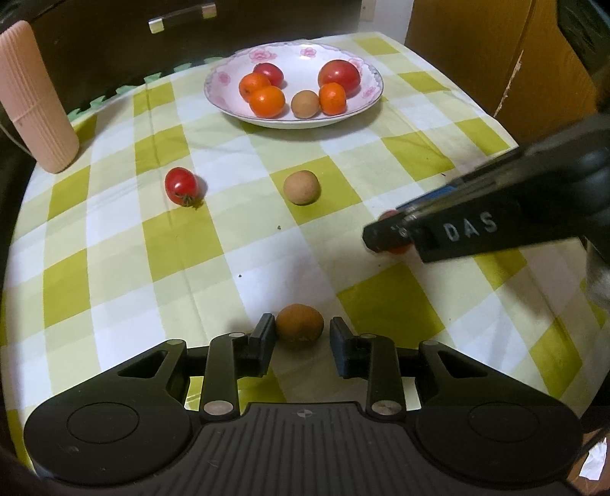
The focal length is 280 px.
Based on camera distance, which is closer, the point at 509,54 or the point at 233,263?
the point at 233,263

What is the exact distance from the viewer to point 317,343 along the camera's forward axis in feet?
0.547

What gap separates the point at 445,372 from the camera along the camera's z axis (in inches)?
2.87

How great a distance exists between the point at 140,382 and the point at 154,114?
31.3cm

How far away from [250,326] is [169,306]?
57mm

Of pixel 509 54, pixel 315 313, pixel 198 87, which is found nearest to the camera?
pixel 315 313

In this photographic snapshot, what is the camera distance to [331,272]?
0.191 meters

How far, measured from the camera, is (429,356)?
3.35 inches

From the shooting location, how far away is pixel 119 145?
24.4 cm

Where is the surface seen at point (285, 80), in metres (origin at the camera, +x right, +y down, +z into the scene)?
(-0.022, -0.206, 0.285)

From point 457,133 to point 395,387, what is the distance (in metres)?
0.301

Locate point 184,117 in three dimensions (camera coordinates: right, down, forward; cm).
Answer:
(-13.1, -15.3, 26.4)

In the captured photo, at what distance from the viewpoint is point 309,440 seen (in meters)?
0.051

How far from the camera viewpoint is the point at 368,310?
17.9 centimetres

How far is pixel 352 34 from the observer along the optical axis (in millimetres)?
359

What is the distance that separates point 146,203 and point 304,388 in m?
0.188

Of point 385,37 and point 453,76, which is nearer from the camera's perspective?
point 385,37

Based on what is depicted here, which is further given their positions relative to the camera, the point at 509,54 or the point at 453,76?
the point at 453,76

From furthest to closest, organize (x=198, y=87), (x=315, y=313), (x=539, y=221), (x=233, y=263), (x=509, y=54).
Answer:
(x=509, y=54), (x=198, y=87), (x=233, y=263), (x=315, y=313), (x=539, y=221)

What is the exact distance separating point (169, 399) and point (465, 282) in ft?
0.660

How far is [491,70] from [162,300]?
877mm

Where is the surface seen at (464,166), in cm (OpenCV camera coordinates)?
(15.9, -9.1, 24.3)

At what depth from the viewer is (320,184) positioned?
22.6 centimetres
